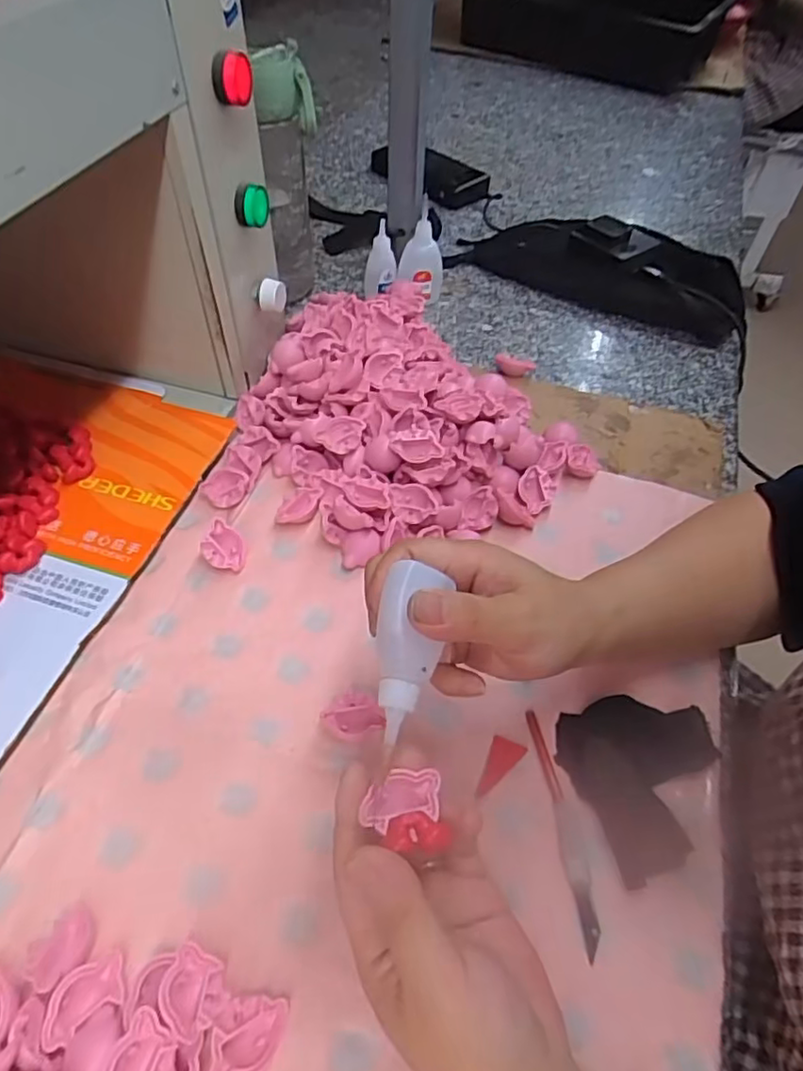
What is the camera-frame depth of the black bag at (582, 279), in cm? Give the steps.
Edges: (458, 240), (745, 329)
Physical size across the view ~ 32.9 cm
Size in the image = sqrt((745 - 458)**2 + (329 - 240)**2) = 300 px
Focal length ~ 630 px
Distance = focal length * physical size / size in the image = 630 * 32.9 / 300 = 69.1 cm
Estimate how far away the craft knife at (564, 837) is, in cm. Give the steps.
Edges: (531, 709), (594, 959)
Physical size across the view ~ 13.7 cm
Size in the image = sqrt((594 - 531)**2 + (959 - 709)**2) = 258 px
Distance = focal length * physical size / size in the image = 630 * 13.7 / 258 = 33.5 cm
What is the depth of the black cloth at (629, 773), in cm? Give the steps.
Edges: (629, 696), (629, 891)
Physical size across the view ~ 10.8 cm
Size in the image = 891 - 696 = 195 px
Distance = focal length * physical size / size in the image = 630 * 10.8 / 195 = 34.9 cm
